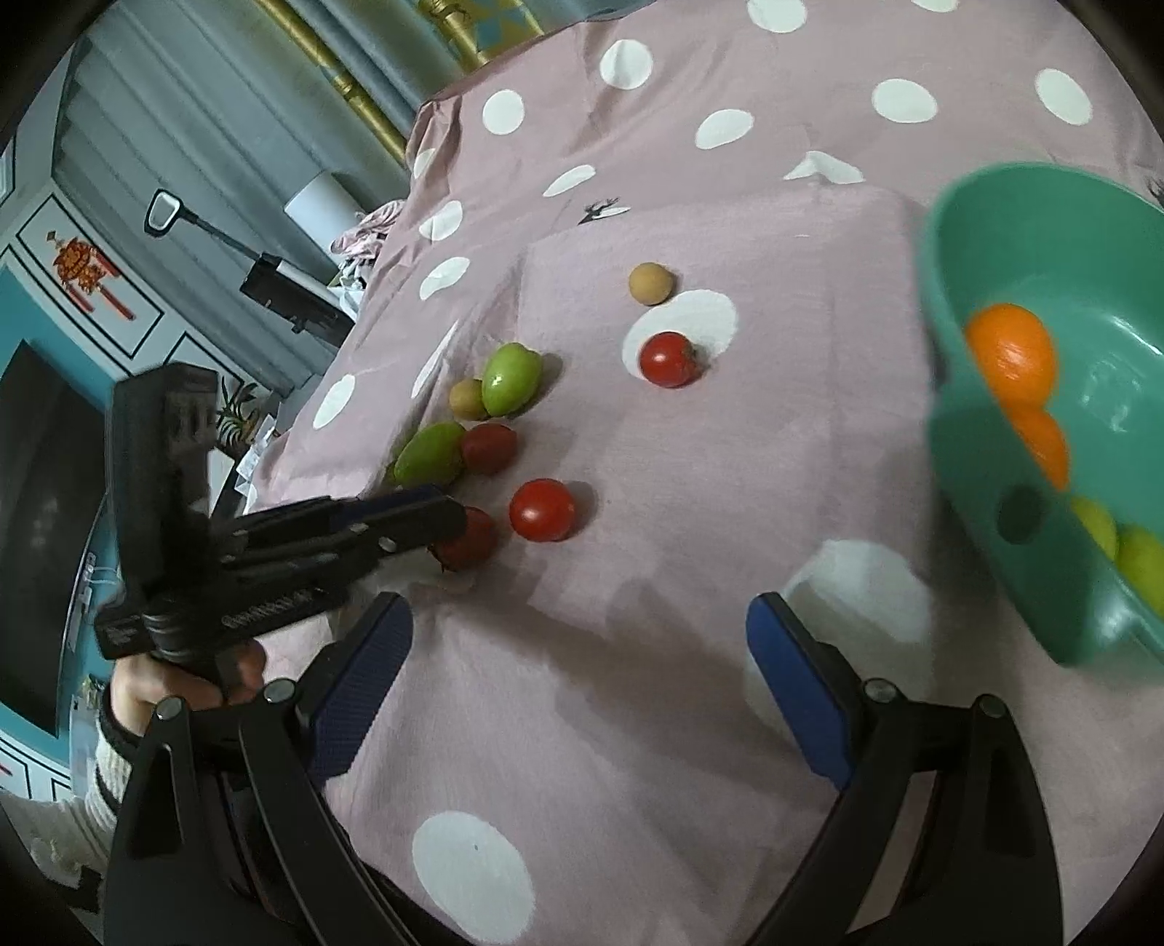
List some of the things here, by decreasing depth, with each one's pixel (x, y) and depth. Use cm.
1. green potted plant: [238, 418], 181.8 cm
2. yellow-green fruit: [465, 400], 26.6 cm
3. yellow-green fruit: [511, 376], 24.9 cm
4. yellow-green fruit: [650, 284], 24.6 cm
5. red cherry tomato: [487, 448], 23.6 cm
6. red cherry tomato: [667, 359], 20.2 cm
7. red cherry tomato: [544, 510], 18.9 cm

